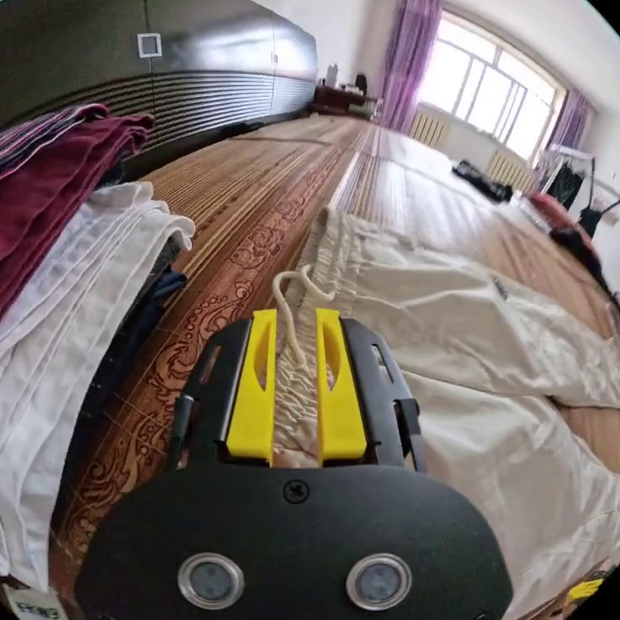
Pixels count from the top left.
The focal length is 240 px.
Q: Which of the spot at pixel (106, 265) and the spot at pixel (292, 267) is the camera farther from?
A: the spot at pixel (292, 267)
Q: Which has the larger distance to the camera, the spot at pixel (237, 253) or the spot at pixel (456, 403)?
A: the spot at pixel (237, 253)
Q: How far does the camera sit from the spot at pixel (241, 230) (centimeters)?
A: around 43.3 centimeters
